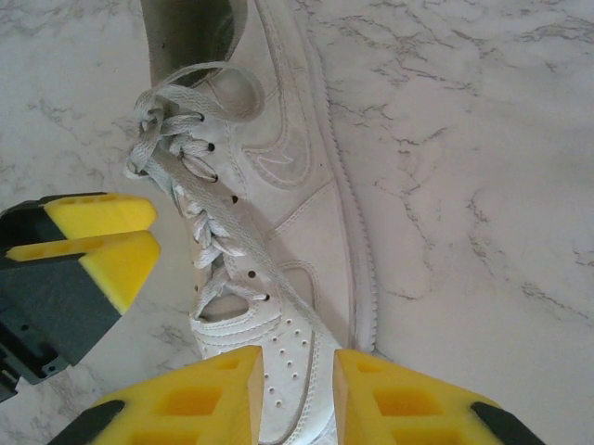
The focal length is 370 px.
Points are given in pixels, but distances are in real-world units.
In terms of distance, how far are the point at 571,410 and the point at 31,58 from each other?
0.554 m

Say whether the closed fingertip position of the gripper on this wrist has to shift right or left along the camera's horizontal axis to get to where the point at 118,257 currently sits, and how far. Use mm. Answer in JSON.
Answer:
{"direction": "left", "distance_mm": 85}

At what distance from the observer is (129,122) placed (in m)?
0.325

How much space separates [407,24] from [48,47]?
0.376m

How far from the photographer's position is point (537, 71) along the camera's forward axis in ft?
0.646

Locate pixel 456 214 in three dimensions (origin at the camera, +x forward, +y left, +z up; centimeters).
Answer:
(20.7, -9.0, 0.6)

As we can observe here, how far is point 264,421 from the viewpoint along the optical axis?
0.184 metres

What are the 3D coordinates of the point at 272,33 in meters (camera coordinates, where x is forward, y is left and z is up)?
(0.185, 0.012, 0.098)

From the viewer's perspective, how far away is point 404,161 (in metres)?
0.222

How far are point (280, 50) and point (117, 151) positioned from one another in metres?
0.208

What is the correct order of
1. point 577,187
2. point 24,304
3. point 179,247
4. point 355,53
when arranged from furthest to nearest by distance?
point 179,247 → point 355,53 → point 577,187 → point 24,304

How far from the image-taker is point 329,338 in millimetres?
189

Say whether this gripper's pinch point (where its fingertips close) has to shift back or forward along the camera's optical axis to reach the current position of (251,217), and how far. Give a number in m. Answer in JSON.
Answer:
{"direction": "forward", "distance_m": 0.088}

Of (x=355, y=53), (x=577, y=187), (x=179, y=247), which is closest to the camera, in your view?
(x=577, y=187)

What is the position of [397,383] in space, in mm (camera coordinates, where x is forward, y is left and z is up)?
(72, -20, -31)

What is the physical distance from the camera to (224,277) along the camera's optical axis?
0.592 feet

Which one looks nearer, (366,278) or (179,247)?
(366,278)

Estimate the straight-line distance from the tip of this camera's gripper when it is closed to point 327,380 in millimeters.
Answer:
105

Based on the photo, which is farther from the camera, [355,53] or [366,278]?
[355,53]

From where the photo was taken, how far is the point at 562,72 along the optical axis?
192mm

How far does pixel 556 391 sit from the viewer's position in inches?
7.07

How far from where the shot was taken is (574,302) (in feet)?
0.591

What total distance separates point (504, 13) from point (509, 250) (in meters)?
0.136

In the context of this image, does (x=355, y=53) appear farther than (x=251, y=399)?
Yes

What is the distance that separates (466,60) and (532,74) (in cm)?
3.6

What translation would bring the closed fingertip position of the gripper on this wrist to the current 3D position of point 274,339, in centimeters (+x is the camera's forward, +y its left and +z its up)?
(9.0, 1.2, -2.1)

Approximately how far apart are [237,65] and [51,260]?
119 millimetres
